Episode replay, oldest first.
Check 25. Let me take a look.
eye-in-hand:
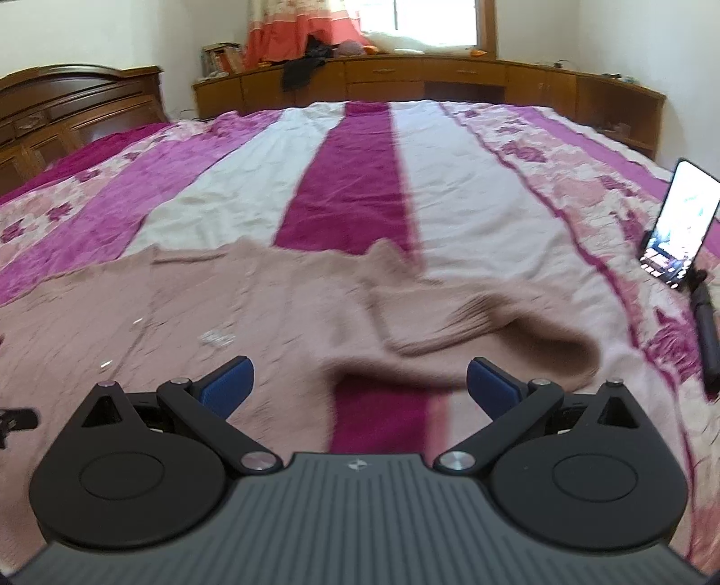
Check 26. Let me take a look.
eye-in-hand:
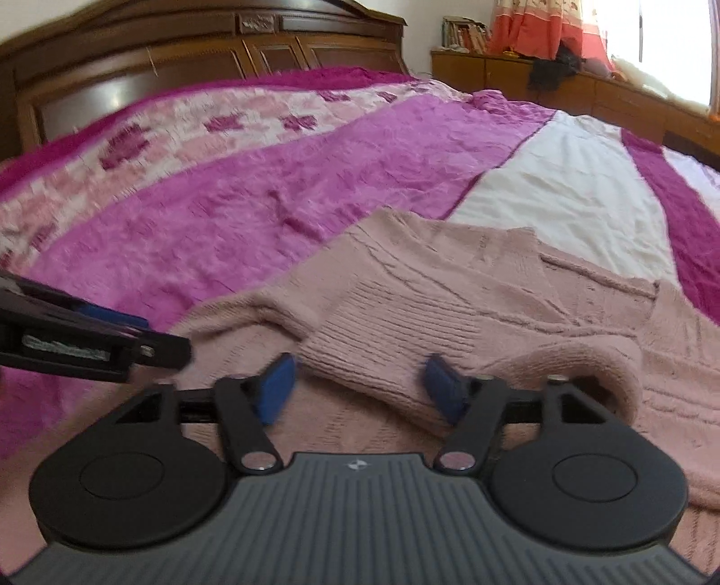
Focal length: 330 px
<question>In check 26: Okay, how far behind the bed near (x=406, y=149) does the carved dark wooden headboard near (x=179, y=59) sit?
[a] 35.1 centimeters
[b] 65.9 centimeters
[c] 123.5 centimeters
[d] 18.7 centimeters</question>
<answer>d</answer>
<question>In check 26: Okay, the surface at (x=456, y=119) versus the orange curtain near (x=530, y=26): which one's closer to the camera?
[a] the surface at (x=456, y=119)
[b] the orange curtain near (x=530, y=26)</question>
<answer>a</answer>
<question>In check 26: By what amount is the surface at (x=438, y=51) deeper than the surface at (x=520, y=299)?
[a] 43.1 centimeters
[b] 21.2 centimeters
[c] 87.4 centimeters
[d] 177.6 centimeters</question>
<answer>d</answer>
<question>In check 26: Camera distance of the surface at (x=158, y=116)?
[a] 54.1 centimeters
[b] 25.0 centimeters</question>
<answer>a</answer>
